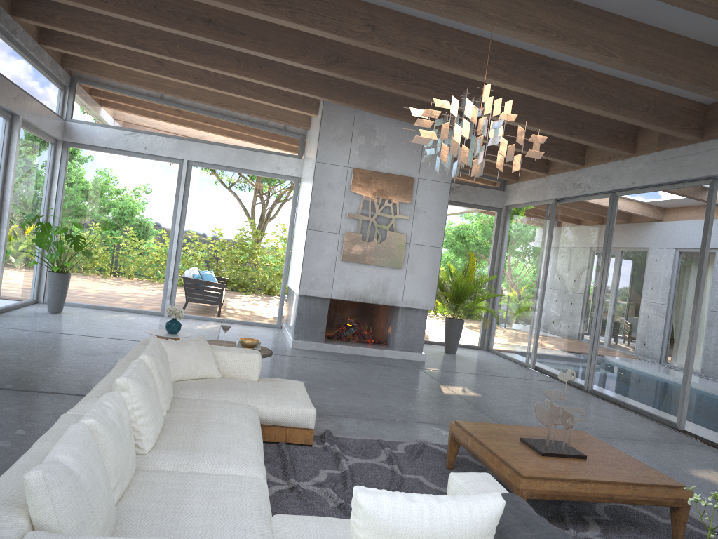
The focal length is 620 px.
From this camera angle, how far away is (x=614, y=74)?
640 centimetres

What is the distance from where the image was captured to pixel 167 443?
3.18m

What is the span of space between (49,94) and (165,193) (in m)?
2.26

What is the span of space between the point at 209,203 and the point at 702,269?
753 centimetres

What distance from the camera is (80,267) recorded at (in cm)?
1034

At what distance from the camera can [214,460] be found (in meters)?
3.05

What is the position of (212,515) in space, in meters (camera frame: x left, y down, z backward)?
(0.57, 0.96, -2.42)

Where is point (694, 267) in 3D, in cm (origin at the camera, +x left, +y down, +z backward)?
(-367, -3, -681)

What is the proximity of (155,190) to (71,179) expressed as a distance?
1.34m

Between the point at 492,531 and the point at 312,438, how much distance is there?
102 inches

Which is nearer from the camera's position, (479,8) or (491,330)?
(479,8)

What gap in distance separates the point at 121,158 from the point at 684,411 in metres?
9.00

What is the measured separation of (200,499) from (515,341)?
8.72 meters

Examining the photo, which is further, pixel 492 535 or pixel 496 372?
pixel 496 372

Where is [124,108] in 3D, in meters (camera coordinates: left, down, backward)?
(3.91, -2.68, -10.37)

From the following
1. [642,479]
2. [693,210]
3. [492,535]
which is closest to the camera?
[492,535]

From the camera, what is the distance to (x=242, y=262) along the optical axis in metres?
10.8

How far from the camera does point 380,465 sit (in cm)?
421

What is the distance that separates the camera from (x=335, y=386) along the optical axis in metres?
6.66

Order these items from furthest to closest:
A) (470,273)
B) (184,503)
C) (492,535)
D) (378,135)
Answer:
1. (470,273)
2. (378,135)
3. (184,503)
4. (492,535)

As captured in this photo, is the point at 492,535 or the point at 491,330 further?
the point at 491,330

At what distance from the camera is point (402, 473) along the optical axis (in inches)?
162

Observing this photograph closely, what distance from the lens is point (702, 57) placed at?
5.33m
